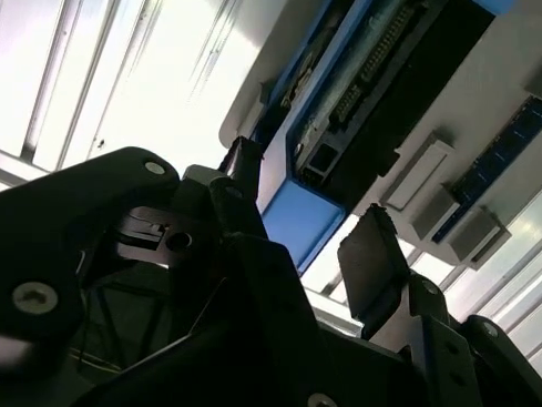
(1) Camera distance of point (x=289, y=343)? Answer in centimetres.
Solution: 7.1 cm
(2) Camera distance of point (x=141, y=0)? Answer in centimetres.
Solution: 25.5 cm
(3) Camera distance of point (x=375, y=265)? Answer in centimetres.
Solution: 13.2 cm
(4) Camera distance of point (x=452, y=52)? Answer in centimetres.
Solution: 11.7 cm
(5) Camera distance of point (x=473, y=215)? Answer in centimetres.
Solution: 30.8 cm
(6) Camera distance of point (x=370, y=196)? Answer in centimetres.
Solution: 30.1 cm
